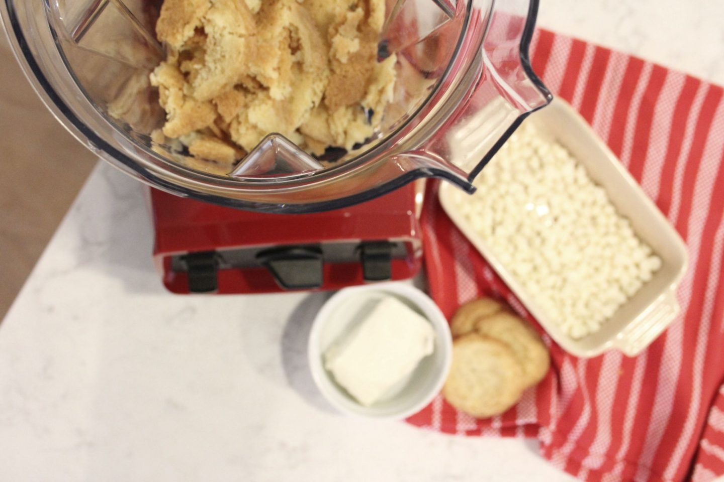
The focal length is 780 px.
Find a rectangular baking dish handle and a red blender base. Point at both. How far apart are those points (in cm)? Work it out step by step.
Rectangular baking dish handle: pixel (648, 324), depth ≈ 53.9 cm
Red blender base: pixel (283, 246), depth ≈ 45.9 cm
Gap in the image plane ≈ 25.0 cm
Depth gap = 53.9 - 45.9 = 8.0 cm
Total distance = √(gap in the image plane² + depth gap²) = √(25.0² + 8.0²) = 26.2 cm
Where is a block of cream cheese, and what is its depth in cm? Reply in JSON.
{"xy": [381, 350], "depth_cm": 51.3}
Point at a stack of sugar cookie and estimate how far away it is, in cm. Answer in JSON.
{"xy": [491, 358], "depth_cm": 53.6}
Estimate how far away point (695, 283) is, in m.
0.568
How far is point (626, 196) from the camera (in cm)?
54.6
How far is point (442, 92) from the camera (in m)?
0.392
